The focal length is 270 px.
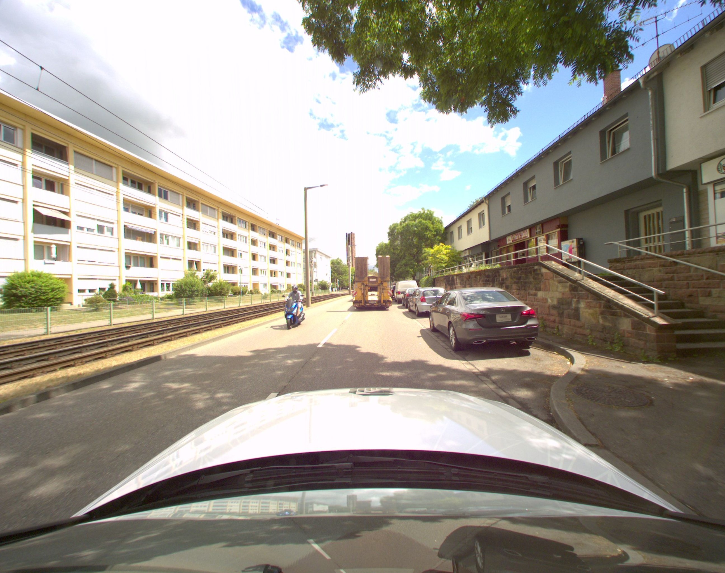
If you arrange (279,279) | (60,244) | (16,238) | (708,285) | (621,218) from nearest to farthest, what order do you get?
(708,285)
(621,218)
(16,238)
(60,244)
(279,279)

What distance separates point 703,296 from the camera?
5.46m

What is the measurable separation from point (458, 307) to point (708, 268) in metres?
4.78

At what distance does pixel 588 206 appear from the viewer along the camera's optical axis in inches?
463

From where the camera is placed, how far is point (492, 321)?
526 cm

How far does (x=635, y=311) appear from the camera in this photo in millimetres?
4733

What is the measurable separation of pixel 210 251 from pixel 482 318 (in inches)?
1631

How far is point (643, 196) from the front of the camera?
9.65m

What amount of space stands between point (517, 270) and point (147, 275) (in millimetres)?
33970

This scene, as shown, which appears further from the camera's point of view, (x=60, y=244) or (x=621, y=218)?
(x=60, y=244)

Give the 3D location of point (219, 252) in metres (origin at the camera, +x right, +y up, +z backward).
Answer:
(-21.44, 4.63, -39.34)

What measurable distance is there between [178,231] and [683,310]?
40402mm

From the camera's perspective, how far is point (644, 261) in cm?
662

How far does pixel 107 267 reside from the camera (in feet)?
81.0

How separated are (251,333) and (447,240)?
24.3 m

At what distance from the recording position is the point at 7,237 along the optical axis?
1857 cm

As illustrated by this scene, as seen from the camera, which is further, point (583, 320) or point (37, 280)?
point (37, 280)

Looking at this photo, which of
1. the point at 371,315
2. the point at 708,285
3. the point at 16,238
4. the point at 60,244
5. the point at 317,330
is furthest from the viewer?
the point at 60,244

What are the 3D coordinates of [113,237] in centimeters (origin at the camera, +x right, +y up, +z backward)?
(-2381, 441, -2546)

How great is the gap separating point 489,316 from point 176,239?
38528mm

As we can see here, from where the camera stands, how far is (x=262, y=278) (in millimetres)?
50962

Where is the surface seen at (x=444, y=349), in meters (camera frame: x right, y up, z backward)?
(1.83, -1.52, -6.47)

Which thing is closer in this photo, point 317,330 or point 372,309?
point 317,330
